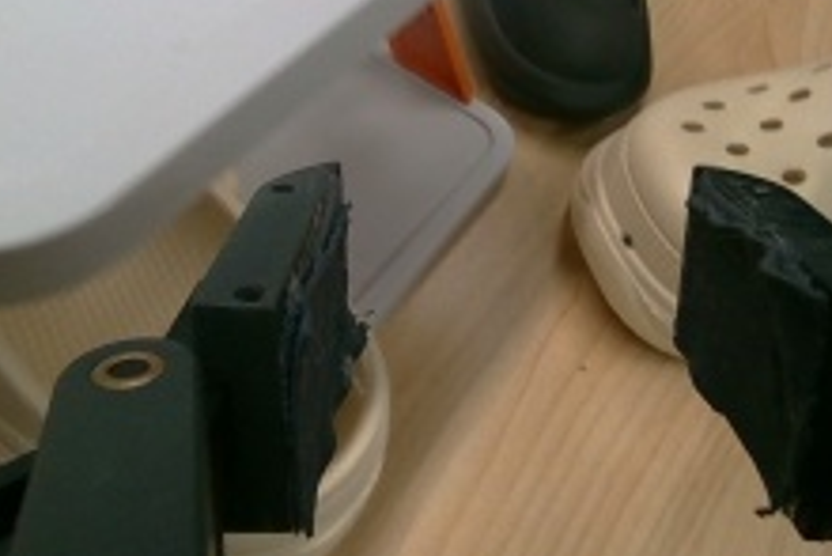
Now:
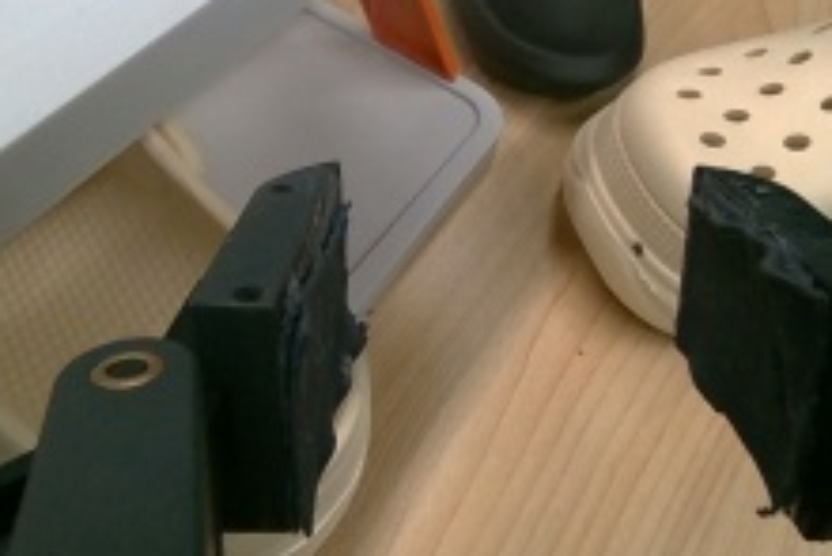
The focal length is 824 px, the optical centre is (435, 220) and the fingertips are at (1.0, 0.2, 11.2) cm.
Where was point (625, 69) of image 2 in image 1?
[633, 98]
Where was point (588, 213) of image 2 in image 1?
[593, 235]
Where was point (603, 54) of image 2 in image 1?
[612, 83]
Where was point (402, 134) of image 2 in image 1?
[420, 156]
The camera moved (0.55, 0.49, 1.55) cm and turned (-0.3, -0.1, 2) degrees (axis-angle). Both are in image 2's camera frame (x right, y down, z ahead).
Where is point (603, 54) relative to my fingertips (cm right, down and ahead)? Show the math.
Match in image 1: (612, 83)
Lens distortion: small
With the camera's turn undone = (612, 83) rotated by (0.3, 0.1, -2) degrees = (609, 72)
Parallax in y = 72 - 54 = 18 px
Pixels from centre = 72 - 220 = -148 px
Depth = (focal length × move down - pixels from centre × move ahead) / parallax = (824 × 0.49 - (-148) × 1.55) / 18 = (403.76 - (-229.4)) / 18 = 633.16 / 18 = 35.2 cm
Right of the camera = (x - centre x) × depth / focal length = (603 - 435) × 35.2 / 824 = 7.2 cm
Down from the camera = (y - centre y) × depth / focal length = (54 - 220) × 35.2 / 824 = -7.1 cm
Offset = (right, down, depth) - fingertips = (7.2, -7.1, 35.2) - (1.0, 0.2, 11.2) = (6.2, -7.3, 24.0) cm
Between the fingers? no
